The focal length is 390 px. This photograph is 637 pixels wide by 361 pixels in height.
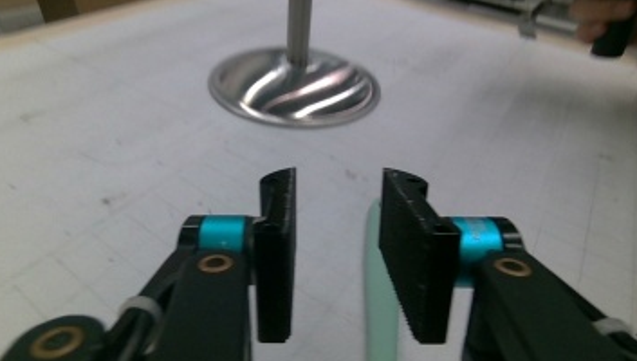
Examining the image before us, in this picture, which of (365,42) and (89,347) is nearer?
(89,347)

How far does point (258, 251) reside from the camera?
73mm

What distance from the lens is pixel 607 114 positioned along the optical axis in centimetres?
36.1

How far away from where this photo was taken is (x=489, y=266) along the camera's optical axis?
71mm

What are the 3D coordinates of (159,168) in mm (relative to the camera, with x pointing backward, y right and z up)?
(-241, -100, 7)

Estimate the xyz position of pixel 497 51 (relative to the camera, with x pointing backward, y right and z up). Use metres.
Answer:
(-0.458, 0.204, 0.148)

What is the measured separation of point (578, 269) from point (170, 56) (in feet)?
1.179

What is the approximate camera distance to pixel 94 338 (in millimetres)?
53

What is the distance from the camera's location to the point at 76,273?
17.8 cm

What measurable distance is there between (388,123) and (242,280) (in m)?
0.262

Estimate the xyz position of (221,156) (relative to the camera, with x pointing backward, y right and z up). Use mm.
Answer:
(-257, -65, 16)

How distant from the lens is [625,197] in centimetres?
26.7

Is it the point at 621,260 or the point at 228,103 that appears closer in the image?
the point at 621,260

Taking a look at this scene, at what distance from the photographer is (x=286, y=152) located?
26.8cm

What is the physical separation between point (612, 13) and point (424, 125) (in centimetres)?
17.3

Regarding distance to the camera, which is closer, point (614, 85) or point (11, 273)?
point (11, 273)

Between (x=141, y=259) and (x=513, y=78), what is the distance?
38.0 cm

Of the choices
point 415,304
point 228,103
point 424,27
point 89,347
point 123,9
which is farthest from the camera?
point 424,27

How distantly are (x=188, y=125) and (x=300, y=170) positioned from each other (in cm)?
9.3

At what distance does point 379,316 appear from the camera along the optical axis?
0.178 meters

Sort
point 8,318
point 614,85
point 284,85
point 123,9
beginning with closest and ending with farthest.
1. point 8,318
2. point 284,85
3. point 614,85
4. point 123,9

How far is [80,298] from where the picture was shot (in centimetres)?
16.9

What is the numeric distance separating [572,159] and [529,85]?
0.125 meters
